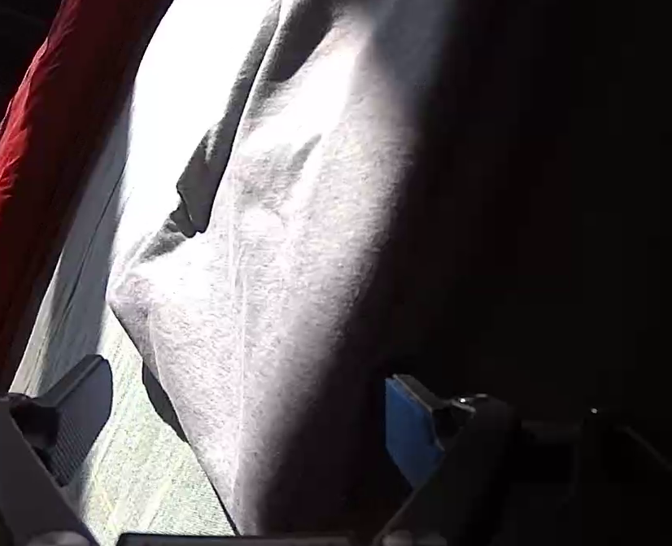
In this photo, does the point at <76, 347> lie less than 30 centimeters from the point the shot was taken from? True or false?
False
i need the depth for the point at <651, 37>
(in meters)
The depth of the point at <651, 37> is 0.158 meters.
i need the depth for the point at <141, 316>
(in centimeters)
The point at <141, 316> sits 29.8 centimeters from the camera.
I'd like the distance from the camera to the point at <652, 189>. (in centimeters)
From the viewpoint of this photo, the point at <652, 189> is 14.6 centimeters away.
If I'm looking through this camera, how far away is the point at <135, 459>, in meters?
Looking through the camera, the point at <135, 459> is about 0.310 meters away.
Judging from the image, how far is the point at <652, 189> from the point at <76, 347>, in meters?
The real-world distance between the point at <652, 189> and the point at <76, 347> is approximately 0.486 meters.
